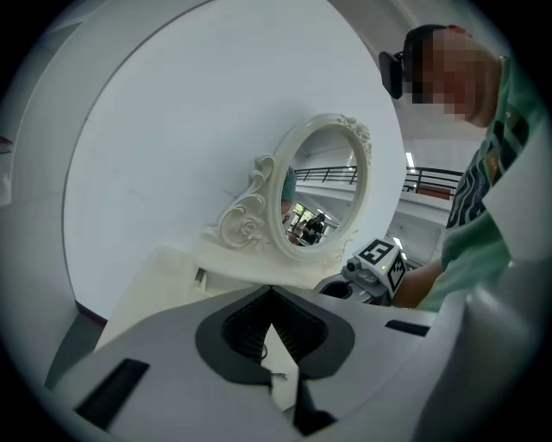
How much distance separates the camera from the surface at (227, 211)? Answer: The camera is 36.3 centimetres from the surface at (227, 211).
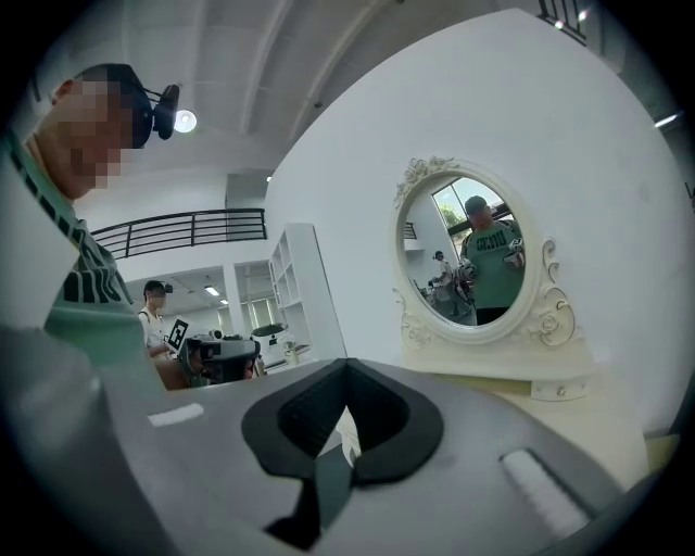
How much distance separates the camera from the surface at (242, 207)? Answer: The camera is 318.9 centimetres from the surface at (242, 207).
